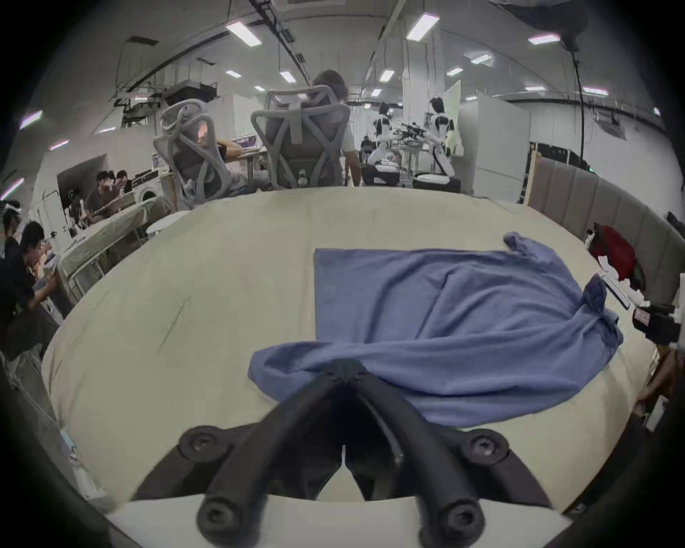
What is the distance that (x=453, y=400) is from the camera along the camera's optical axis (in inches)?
5.66

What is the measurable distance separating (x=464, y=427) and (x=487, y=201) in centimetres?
107.6

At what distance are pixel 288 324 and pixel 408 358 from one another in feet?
0.475

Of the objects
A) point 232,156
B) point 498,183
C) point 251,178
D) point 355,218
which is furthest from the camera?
point 498,183

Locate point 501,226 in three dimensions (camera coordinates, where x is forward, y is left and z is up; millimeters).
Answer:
(535, -529, 160)

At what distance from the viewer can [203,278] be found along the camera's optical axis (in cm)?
32.0

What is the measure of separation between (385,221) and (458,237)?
0.631ft

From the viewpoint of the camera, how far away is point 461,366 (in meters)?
0.163

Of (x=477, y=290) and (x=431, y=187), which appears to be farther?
(x=431, y=187)

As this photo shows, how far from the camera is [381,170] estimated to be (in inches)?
125.64

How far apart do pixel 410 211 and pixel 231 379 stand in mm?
623

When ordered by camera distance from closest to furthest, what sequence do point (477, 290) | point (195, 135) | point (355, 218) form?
1. point (477, 290)
2. point (355, 218)
3. point (195, 135)

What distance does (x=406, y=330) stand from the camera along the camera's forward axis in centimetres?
21.8

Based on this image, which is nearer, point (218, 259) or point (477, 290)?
point (477, 290)

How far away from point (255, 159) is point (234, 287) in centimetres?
135.5

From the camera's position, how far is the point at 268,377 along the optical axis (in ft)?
0.476

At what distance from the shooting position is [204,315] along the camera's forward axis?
0.806ft

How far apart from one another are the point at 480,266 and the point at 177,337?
0.501 metres

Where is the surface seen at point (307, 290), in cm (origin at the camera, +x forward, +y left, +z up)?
(29.1, 5.2, -2.3)

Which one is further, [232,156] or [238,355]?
[232,156]

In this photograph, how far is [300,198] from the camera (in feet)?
2.471

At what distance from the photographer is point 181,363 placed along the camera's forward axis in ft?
0.586

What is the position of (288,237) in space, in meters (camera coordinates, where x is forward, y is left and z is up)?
(0.444, 0.124, 0.085)
